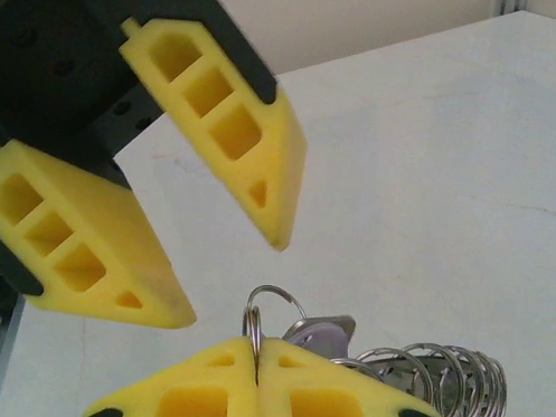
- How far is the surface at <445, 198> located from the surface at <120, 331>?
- The real-world distance between the surface at <445, 198> and the surface at <120, 331> is approximately 27.5 cm.
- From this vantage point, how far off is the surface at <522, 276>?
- As far as I can tell, the surface at <522, 276> is 29.6 cm from the camera.
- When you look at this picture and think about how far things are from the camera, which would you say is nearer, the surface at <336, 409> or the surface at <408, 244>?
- Checking the surface at <336, 409> against the surface at <408, 244>, the one with less depth is the surface at <336, 409>.
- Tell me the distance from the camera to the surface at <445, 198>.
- Along the camera's viewing axis, the surface at <445, 198> is 36.9 cm out.
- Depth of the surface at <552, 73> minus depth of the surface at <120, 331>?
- In this image, the surface at <552, 73> is behind the surface at <120, 331> by roughly 20.7 cm.
